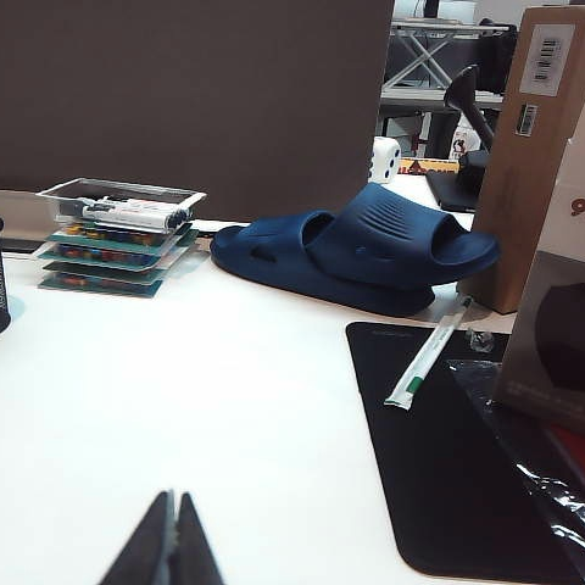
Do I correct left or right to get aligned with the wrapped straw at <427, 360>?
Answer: Right.
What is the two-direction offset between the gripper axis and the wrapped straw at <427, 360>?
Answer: Right by 17.3 centimetres, then down by 21.6 centimetres.
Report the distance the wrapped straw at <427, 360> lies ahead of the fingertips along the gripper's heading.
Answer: 31.4 centimetres.
